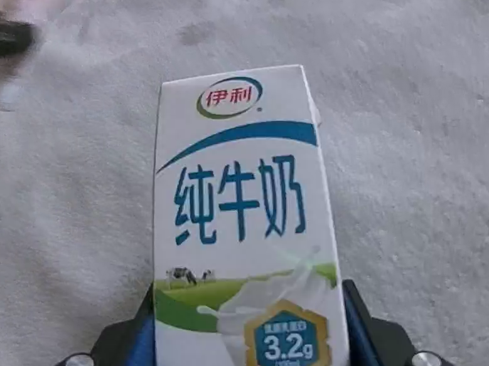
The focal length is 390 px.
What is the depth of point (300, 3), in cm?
21.9
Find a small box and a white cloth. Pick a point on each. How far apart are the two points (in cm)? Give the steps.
Small box: pixel (250, 323), depth ≈ 9.4 cm
White cloth: pixel (446, 39), depth ≈ 16.7 cm
Difference in the image plane ≈ 14.8 cm
Depth difference = 16.7 - 9.4 = 7.3 cm
Distance = sqrt(difference in the image plane^2 + depth difference^2) = sqrt(14.8^2 + 7.3^2) = 16.5 cm
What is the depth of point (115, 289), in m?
0.180
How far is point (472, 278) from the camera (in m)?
0.121
